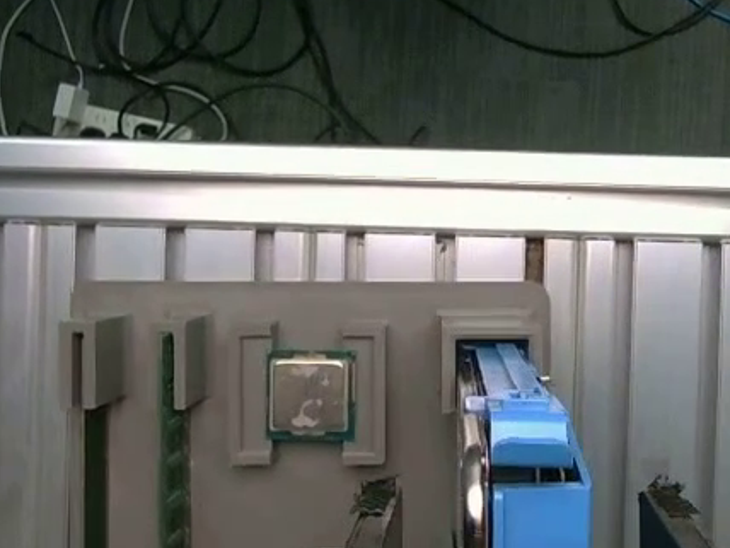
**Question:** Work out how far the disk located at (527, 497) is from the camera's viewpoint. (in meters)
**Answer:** The disk located at (527, 497) sits about 0.140 m away.

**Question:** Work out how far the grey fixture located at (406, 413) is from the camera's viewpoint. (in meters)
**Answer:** The grey fixture located at (406, 413) sits about 0.289 m away.

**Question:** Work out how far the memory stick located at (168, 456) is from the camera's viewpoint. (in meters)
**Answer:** The memory stick located at (168, 456) sits about 0.267 m away.

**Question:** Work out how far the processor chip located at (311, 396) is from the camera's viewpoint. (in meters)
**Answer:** The processor chip located at (311, 396) sits about 0.277 m away.

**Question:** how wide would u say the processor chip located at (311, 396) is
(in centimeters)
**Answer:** The processor chip located at (311, 396): about 3.5 cm.

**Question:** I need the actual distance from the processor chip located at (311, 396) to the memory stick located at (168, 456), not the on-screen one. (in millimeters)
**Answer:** I'd say 60 mm.

